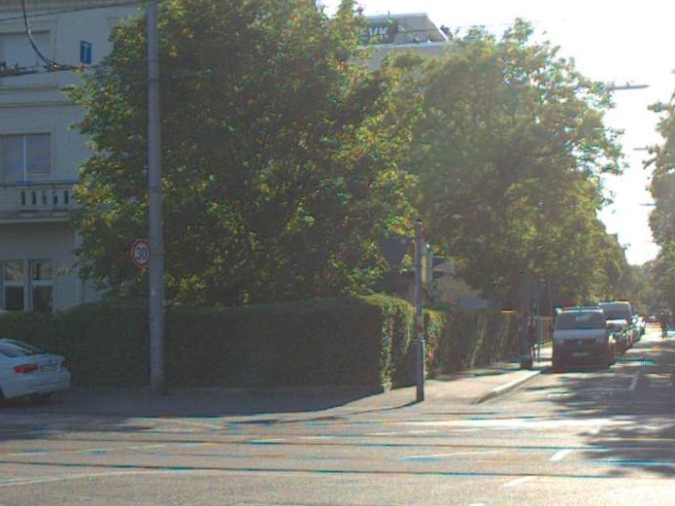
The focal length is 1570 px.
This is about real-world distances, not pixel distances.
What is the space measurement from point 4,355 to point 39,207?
2214 cm

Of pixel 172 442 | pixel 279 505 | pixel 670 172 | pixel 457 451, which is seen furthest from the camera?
pixel 670 172

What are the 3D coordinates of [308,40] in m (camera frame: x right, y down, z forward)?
(-0.73, -5.01, 38.84)

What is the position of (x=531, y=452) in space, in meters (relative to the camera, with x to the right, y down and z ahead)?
(2.26, 2.22, 18.27)

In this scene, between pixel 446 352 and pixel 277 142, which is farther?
pixel 446 352

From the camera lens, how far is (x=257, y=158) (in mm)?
38113

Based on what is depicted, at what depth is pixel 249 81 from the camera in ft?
144

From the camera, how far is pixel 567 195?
7054 centimetres

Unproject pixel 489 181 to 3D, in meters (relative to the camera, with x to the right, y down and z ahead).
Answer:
(6.90, -3.12, 71.75)

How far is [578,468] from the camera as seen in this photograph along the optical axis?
53.6ft

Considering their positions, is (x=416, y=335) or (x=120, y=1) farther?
(x=120, y=1)

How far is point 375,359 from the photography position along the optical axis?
1342 inches

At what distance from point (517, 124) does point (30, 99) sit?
24696 millimetres

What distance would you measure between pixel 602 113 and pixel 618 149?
1.86 meters

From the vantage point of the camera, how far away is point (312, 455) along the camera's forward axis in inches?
724

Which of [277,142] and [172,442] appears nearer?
[172,442]

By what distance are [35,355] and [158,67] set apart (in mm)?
6601

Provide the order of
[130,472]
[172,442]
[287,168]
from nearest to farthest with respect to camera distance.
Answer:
[130,472]
[172,442]
[287,168]

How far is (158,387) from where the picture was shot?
34.3 m

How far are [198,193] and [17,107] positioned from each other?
17.7 meters

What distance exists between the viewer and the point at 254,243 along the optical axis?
139 feet

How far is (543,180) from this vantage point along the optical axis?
70444 mm

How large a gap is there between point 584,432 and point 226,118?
17860mm
